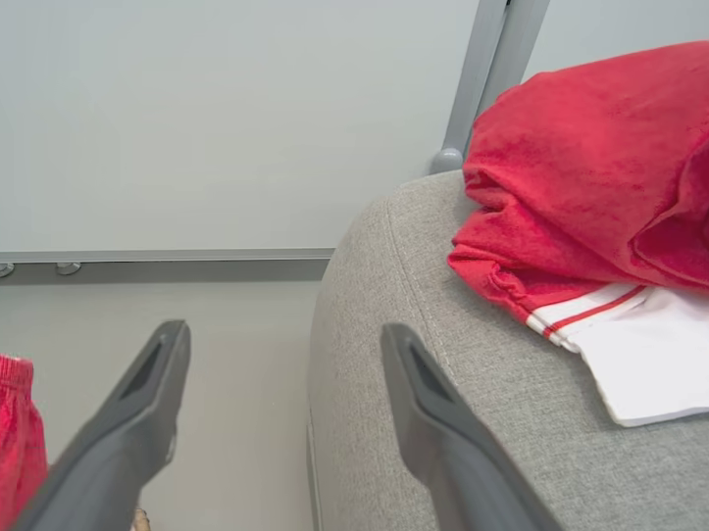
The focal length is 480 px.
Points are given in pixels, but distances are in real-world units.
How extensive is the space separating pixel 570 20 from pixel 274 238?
0.44m

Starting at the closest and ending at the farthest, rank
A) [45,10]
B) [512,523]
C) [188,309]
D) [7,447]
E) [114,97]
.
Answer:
[512,523] → [7,447] → [45,10] → [114,97] → [188,309]

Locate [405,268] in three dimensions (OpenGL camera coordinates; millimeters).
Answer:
(31, -3, -313)

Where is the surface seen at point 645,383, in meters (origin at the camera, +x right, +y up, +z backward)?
(0.116, -0.048, -0.212)

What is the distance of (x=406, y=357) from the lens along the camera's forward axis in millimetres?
99

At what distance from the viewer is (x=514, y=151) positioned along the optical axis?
0.929 feet

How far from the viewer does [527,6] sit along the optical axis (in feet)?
1.92

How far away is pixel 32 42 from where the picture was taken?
0.49 m

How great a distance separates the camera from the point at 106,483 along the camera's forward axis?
6.2 centimetres

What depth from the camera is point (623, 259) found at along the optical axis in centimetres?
23.3

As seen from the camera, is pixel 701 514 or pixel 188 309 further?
pixel 188 309

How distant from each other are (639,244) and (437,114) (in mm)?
447

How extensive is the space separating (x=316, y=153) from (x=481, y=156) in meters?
0.37

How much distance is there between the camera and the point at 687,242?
0.23 meters

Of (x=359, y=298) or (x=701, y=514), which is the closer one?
(x=701, y=514)

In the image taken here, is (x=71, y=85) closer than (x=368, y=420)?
No

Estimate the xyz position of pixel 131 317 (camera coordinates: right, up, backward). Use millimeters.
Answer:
(-331, -78, -675)

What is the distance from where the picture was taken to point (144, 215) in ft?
2.12

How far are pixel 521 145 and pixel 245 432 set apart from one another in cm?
44.3

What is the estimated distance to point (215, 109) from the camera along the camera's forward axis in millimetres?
578

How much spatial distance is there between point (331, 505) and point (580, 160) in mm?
247

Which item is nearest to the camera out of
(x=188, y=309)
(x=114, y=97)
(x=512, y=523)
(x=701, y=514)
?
(x=512, y=523)

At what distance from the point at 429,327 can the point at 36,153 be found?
1.827 ft
